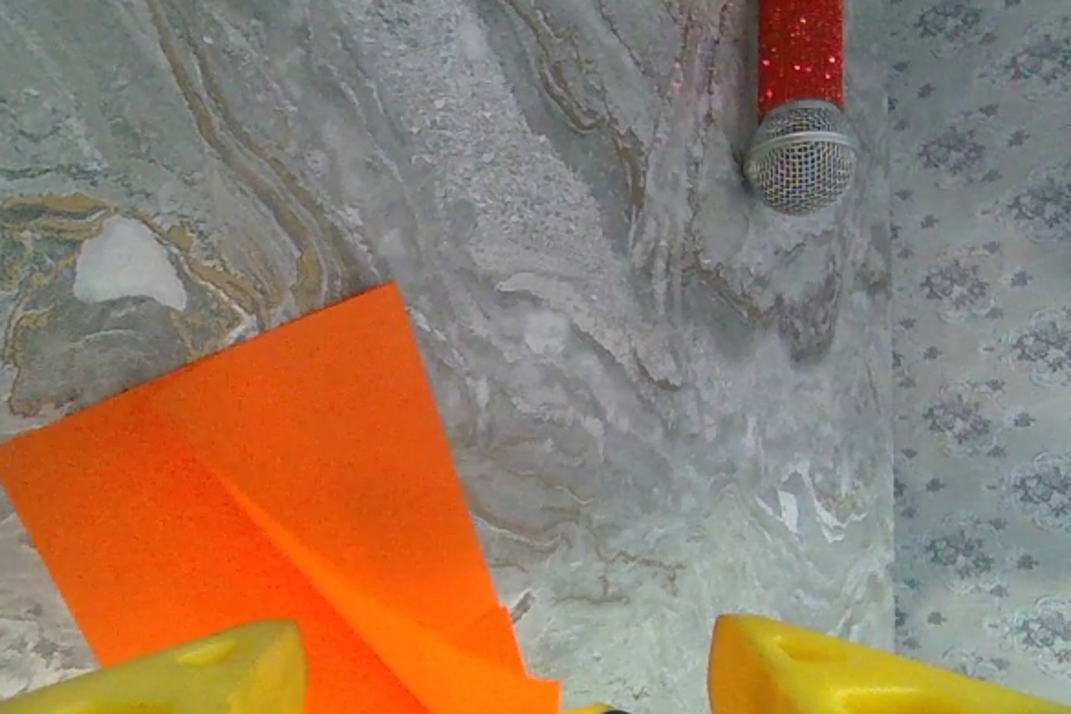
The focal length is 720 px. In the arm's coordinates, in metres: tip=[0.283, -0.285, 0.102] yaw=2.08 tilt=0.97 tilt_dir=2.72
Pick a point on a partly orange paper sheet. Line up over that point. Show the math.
Partly orange paper sheet: pixel (275, 478)
Spot straight below the gripper: (191, 574)
Gap right in the image ≈ 0.019 m
Gap up in the image ≈ 0.019 m
Image right, in the arm's axes = (cos(yaw), sin(yaw)) = (cos(2.08), sin(2.08)) = (-0.487, 0.873)
Image up, in the arm's axes = (-sin(yaw), cos(yaw)) = (-0.873, -0.487)
Move = gap right × image right + gap up × image up = 0.019 × (-0.487, 0.873) + 0.019 × (-0.873, -0.487) = (-0.026, 0.007) m
Target = tip + move = (0.283, -0.285) + (-0.026, 0.007) = (0.257, -0.278) m
Length of the move = √((-0.026)² + 0.007²) = 0.027 m
Already lined up (within 0.02 m)? 0.027 ≥ 0.02, so no
